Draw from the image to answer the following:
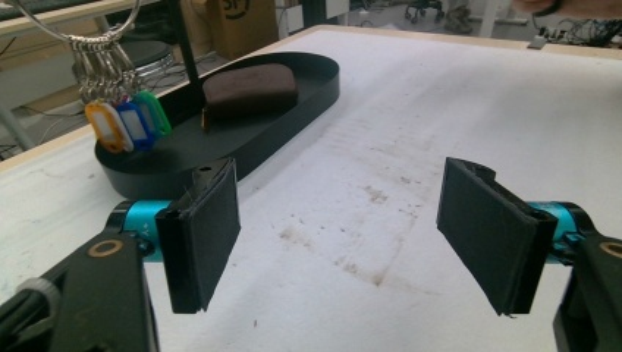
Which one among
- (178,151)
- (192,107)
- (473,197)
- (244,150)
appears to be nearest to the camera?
(473,197)

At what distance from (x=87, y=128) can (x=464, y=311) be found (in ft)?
1.434

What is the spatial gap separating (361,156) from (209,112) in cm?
18.1

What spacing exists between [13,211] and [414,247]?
1.049 ft

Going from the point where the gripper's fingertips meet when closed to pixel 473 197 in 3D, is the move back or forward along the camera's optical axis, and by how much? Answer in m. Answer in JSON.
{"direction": "back", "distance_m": 0.024}

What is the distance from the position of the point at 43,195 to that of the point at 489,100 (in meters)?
0.456

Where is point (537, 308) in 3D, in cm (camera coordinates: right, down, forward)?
(12.0, 7.0, 16.7)

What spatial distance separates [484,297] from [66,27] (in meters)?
1.775

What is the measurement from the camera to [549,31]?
2.377 meters

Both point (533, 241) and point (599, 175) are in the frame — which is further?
point (599, 175)

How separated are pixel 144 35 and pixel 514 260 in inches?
111.48

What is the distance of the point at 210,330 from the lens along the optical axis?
171 mm

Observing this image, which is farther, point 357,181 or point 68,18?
point 68,18

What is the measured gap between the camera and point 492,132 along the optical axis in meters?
0.305

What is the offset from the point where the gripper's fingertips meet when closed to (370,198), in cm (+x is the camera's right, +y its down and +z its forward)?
(3.6, 1.0, 13.0)

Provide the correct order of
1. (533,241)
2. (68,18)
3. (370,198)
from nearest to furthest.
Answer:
(533,241)
(370,198)
(68,18)

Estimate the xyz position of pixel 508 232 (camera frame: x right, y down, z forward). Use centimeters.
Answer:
(4.7, 1.3, 7.5)

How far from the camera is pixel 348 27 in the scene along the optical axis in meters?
0.652

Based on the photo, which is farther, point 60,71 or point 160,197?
point 60,71

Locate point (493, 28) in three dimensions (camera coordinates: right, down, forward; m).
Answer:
(1.477, -1.195, 2.558)

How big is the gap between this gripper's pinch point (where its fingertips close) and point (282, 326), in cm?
9.6

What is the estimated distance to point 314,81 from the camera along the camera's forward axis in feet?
1.399

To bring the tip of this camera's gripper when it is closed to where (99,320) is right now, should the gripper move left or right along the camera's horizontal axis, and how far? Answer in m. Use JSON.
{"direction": "left", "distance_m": 0.042}

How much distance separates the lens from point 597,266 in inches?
2.41

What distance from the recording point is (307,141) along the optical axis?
12.39 inches

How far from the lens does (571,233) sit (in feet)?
0.248

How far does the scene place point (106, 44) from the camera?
25.2cm
